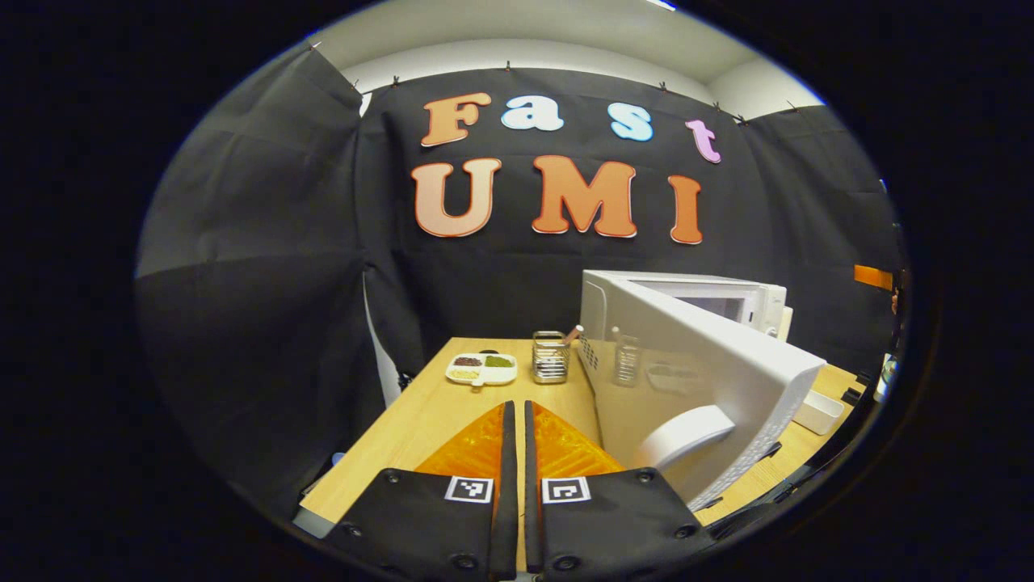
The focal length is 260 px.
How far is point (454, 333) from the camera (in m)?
0.937
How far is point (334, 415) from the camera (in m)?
0.575
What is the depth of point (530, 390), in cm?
48.9
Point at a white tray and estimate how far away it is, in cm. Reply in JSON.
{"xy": [493, 377], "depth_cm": 52.1}
